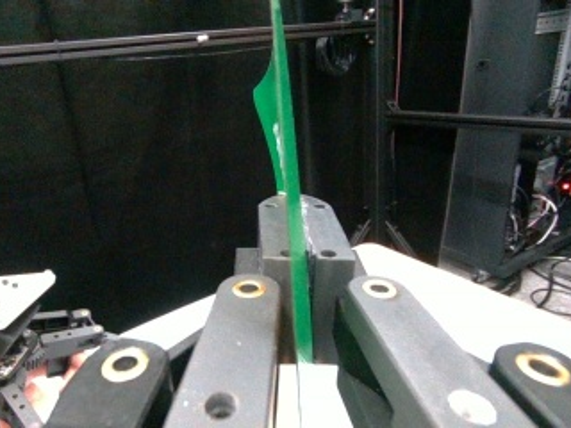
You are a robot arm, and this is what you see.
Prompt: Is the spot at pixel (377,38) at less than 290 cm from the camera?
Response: Yes.

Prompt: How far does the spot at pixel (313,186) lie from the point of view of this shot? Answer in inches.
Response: Approximately 55.8 in.

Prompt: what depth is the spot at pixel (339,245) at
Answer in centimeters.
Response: Approximately 8.7 cm.

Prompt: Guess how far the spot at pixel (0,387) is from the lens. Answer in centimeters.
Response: Approximately 25.4 cm.

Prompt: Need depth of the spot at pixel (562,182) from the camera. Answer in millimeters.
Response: Approximately 1706 mm.

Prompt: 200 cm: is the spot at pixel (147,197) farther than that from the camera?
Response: No.

